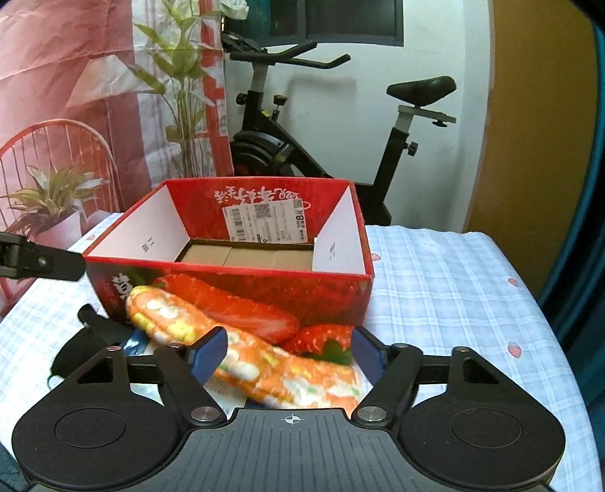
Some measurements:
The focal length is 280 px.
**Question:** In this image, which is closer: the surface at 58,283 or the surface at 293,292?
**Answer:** The surface at 293,292.

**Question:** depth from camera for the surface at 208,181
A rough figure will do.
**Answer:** 42 cm.

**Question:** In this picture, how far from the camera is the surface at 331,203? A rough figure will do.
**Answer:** 42 cm.

